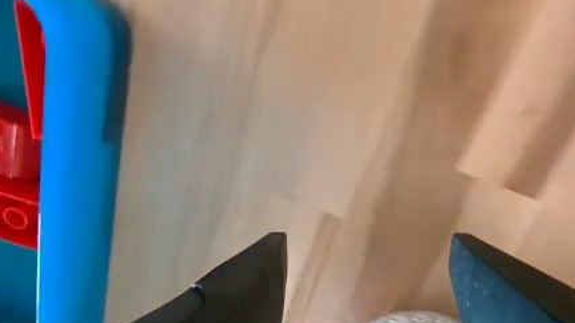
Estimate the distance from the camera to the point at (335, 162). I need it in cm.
I'd estimate 22.5 centimeters.
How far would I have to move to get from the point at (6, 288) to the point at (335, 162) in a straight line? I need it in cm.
Approximately 24.1 centimeters.
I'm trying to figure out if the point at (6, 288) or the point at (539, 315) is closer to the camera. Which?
The point at (539, 315) is closest.
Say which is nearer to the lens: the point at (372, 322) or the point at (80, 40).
Pretty sure it's the point at (80, 40).
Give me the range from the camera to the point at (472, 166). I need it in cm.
The point at (472, 166) sits about 20.9 centimeters away.
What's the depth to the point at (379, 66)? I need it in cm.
It's roughly 20.3 centimeters from the lens.
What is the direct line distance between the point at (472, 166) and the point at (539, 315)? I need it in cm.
It comes to 15.5 centimeters.
